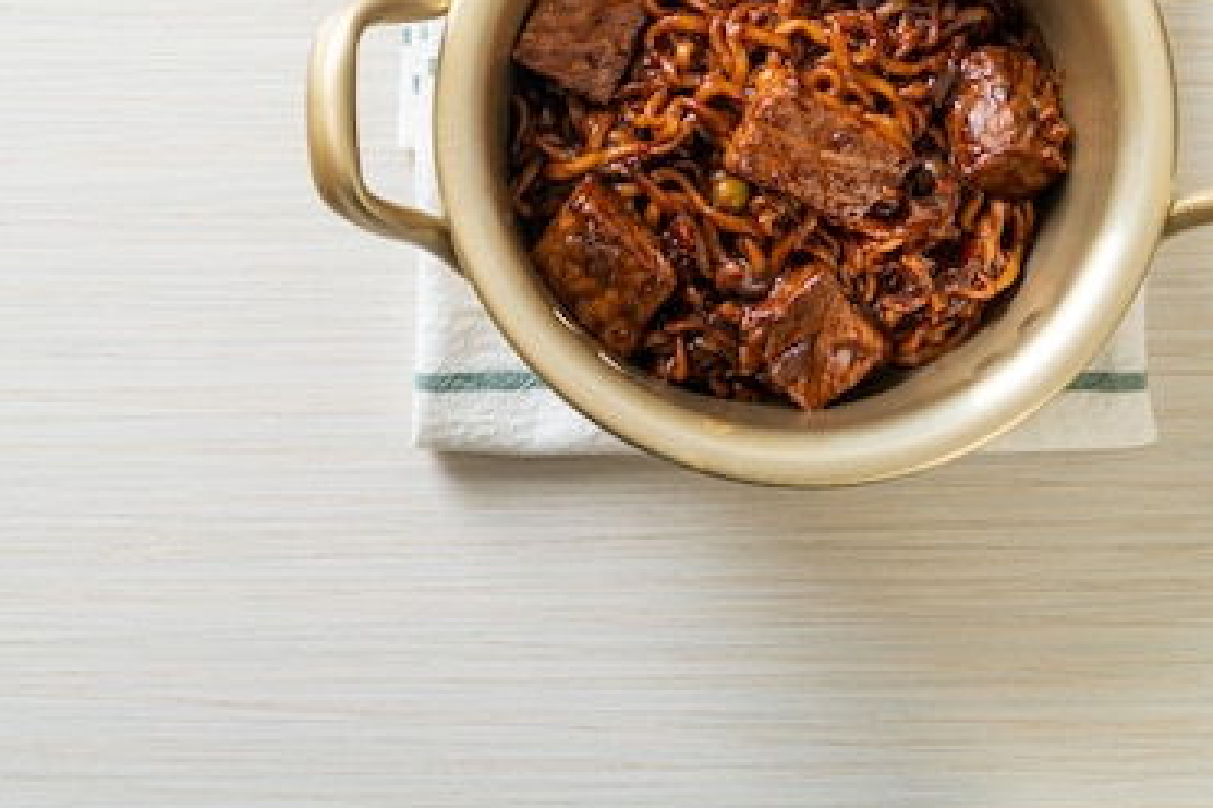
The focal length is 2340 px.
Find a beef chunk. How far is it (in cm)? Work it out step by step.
Position in the image: (819, 155)
Edge pixels: (740, 119), (900, 191)
Apparent span = sqrt((900 - 740)^2 + (191 - 119)^2) = 175 px
True span: about 4.2 cm
Depth = focal length * true span / apparent span = 2340 * 4.2 / 175 = 56.2 cm
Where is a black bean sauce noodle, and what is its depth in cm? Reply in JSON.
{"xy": [707, 89], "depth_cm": 57.0}
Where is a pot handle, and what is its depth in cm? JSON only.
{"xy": [341, 119], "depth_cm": 52.7}
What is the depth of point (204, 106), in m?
0.670
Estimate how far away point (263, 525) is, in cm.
67.0
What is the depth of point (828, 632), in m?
0.666
